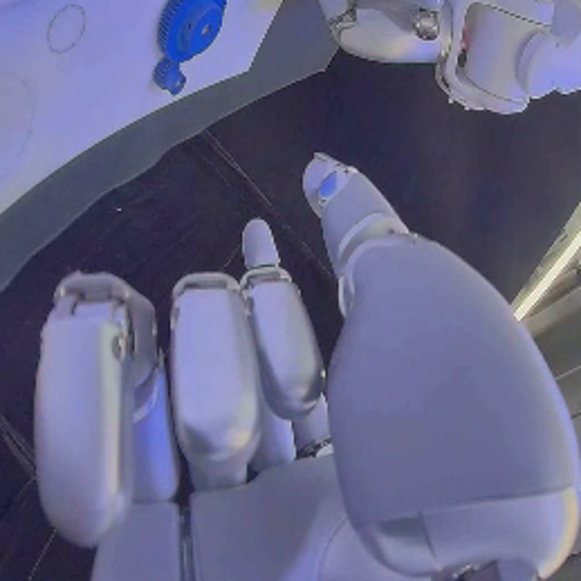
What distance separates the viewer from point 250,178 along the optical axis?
105.3 centimetres

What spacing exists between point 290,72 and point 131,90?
425mm

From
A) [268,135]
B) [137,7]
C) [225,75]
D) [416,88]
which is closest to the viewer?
[137,7]

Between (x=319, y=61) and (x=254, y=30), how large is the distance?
425 millimetres

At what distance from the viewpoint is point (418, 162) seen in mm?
882

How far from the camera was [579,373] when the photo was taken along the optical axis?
1954 mm

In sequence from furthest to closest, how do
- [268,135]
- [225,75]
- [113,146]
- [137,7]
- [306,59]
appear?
[268,135] → [306,59] → [225,75] → [113,146] → [137,7]

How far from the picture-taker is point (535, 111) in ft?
2.213

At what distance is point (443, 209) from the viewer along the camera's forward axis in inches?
37.07

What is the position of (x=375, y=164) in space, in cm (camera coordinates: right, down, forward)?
(27.2, -33.0, 92.7)

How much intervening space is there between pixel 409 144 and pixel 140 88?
85.0 cm

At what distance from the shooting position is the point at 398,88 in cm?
77.5

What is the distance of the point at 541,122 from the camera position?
0.683m

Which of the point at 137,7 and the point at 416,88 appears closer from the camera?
the point at 137,7

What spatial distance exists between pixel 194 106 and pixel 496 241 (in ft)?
3.517

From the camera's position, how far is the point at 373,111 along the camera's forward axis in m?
0.830

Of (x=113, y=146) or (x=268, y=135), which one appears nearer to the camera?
(x=113, y=146)

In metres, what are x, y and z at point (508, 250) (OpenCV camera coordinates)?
(0.817, -0.119, 0.944)

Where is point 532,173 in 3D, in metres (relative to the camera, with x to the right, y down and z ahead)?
(0.810, -0.318, 0.775)

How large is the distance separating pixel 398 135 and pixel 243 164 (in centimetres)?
53.1

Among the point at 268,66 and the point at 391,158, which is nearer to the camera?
the point at 268,66

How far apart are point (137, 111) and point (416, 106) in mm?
818

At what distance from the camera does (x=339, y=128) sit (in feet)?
2.913
